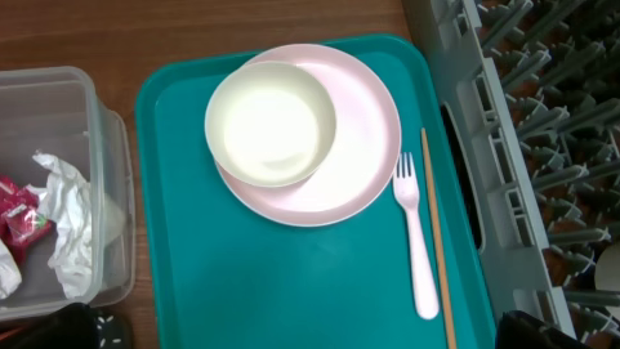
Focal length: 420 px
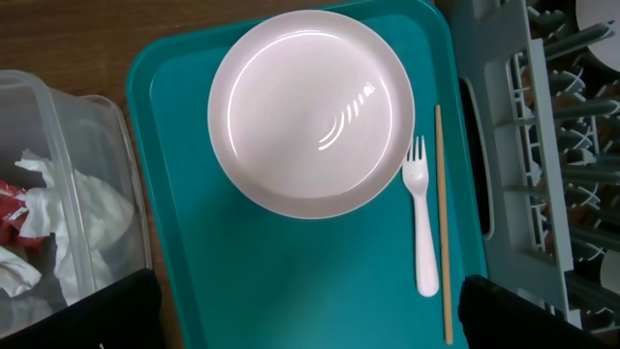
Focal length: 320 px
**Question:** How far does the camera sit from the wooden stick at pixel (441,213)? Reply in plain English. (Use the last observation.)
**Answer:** In camera coordinates, the wooden stick at pixel (441,213) has a depth of 30.9 centimetres.

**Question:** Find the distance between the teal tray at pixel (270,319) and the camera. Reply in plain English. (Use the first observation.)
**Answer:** The camera's distance to the teal tray at pixel (270,319) comes out to 38.8 centimetres.

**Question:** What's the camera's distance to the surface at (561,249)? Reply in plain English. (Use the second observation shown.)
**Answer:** From the lens, the surface at (561,249) is about 21.5 centimetres away.

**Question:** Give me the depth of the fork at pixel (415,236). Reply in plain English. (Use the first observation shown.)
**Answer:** The depth of the fork at pixel (415,236) is 40.4 centimetres.

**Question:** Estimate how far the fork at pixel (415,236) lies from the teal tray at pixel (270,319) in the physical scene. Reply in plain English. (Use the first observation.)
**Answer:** Measured in 3D, the distance from the teal tray at pixel (270,319) to the fork at pixel (415,236) is 15.9 centimetres.

